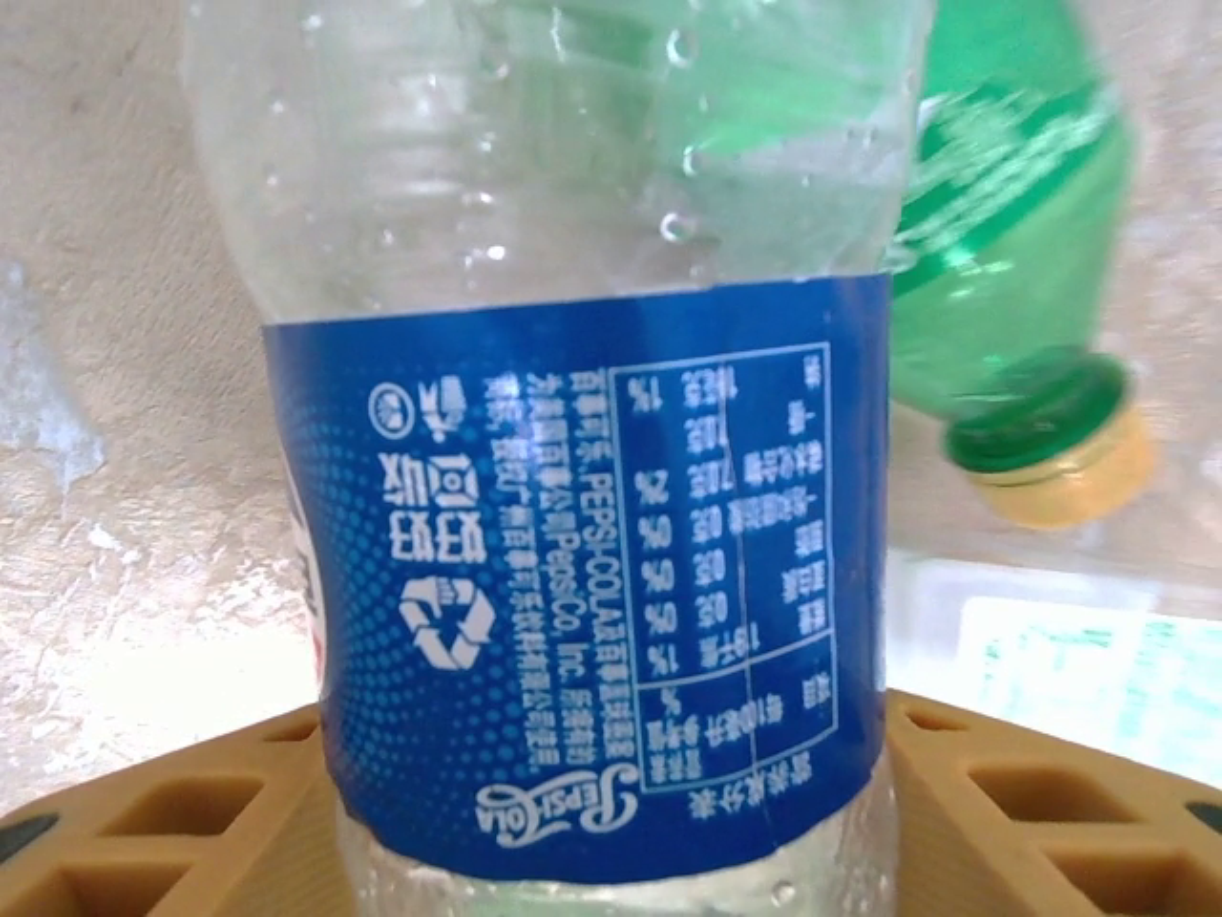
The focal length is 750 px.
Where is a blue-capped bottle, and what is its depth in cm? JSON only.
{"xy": [558, 247], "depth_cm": 5.9}
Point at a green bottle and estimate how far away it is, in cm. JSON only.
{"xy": [1020, 180], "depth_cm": 9.4}
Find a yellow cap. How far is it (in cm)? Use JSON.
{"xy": [1066, 491], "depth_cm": 12.7}
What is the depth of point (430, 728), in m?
0.06
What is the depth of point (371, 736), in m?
0.06
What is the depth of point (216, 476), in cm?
12.8
